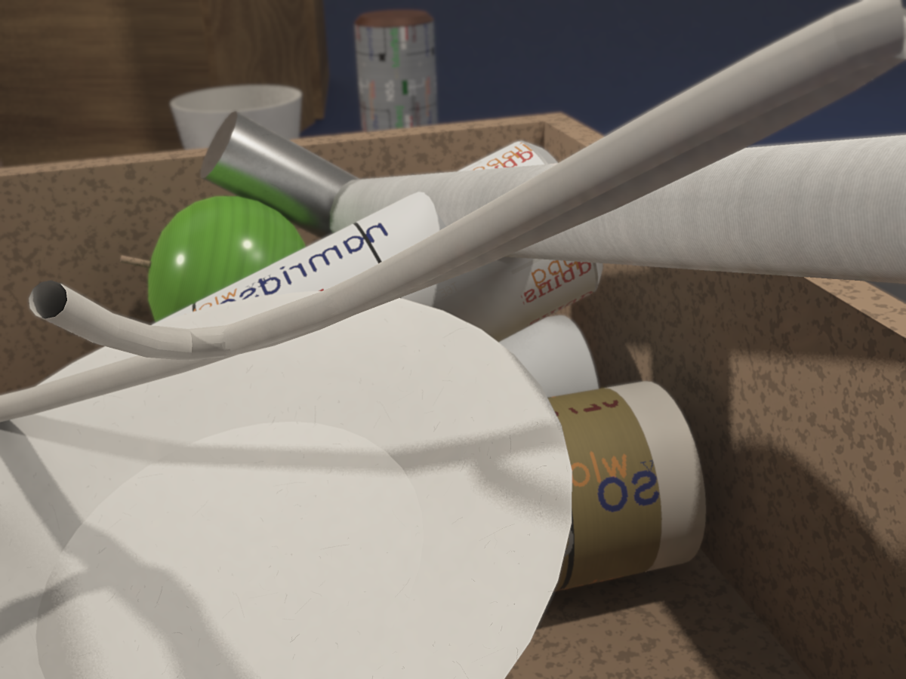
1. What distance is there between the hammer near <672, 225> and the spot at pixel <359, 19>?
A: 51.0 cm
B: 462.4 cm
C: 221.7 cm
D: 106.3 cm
A
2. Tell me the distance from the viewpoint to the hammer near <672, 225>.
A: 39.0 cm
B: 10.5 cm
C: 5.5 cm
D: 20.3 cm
D
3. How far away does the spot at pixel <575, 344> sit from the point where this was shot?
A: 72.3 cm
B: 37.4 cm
B
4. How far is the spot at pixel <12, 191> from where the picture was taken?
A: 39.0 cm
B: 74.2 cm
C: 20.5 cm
A
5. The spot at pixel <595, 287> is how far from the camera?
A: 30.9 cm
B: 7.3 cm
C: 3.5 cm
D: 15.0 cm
A
